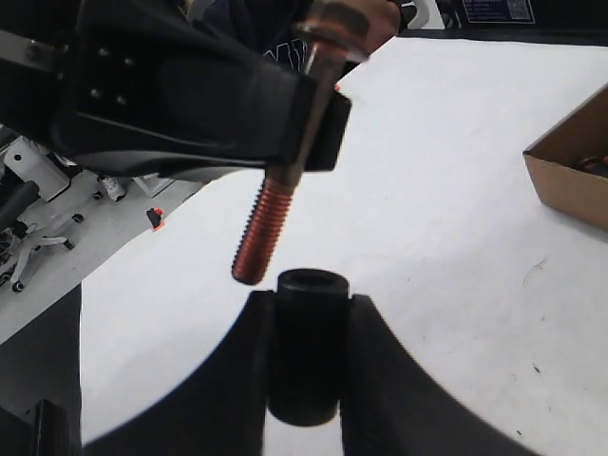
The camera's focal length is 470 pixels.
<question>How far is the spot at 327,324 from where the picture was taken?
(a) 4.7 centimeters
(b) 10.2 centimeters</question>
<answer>(b)</answer>
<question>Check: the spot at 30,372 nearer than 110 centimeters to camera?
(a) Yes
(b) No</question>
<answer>(a)</answer>
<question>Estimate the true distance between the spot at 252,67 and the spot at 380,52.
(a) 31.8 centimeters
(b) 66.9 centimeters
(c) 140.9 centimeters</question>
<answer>(b)</answer>
